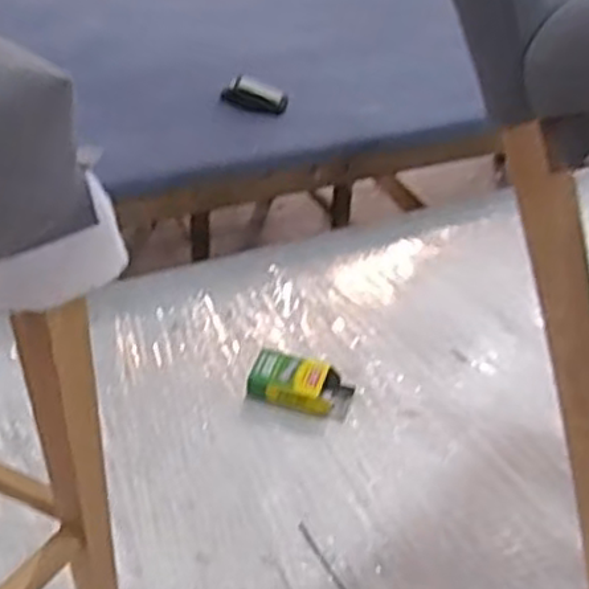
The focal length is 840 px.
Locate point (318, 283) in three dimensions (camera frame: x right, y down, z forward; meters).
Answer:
(0.041, -0.016, 1.459)

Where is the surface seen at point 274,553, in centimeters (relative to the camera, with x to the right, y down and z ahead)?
(-2.5, 33.2, 104.4)

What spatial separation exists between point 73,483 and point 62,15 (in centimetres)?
147.7

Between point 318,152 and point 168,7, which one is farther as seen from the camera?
point 168,7

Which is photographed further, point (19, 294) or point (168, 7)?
point (168, 7)

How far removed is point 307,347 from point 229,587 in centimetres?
44.8

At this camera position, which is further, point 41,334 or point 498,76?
point 498,76

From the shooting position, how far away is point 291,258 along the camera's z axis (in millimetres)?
1531

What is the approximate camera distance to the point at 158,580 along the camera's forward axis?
39.07 inches

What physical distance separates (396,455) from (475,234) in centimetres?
64.2

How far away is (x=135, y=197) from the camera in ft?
4.967

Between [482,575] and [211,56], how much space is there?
1.282 m

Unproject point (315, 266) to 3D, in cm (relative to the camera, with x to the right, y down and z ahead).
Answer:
(3.8, -4.7, 149.5)

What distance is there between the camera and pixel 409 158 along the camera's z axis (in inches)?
67.34

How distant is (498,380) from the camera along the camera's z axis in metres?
1.299

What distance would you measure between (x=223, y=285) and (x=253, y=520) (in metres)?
0.484

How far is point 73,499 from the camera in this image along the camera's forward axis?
0.749 meters

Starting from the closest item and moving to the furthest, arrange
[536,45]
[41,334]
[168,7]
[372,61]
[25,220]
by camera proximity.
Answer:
[25,220], [41,334], [536,45], [372,61], [168,7]

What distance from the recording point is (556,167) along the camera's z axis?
0.840m

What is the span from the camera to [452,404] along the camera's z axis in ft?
4.135

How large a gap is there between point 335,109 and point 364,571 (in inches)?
36.15

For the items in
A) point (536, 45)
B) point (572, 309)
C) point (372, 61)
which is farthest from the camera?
point (372, 61)

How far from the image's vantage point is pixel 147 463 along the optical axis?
113.7 cm
